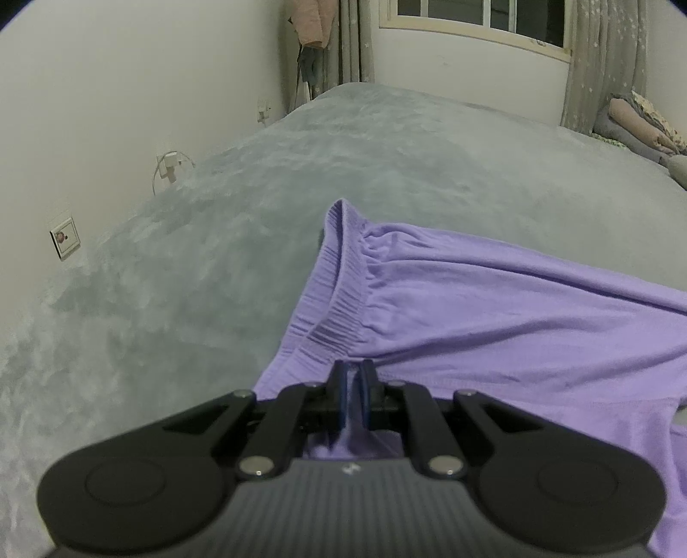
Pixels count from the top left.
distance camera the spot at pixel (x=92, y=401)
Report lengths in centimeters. 11.1
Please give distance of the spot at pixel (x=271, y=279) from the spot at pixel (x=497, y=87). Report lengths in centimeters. 230.2
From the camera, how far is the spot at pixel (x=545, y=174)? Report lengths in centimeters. 39.6
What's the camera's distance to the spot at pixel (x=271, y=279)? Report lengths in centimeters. 18.7
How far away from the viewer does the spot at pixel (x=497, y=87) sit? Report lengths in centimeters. 167.2
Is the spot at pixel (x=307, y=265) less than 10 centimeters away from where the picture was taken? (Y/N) N
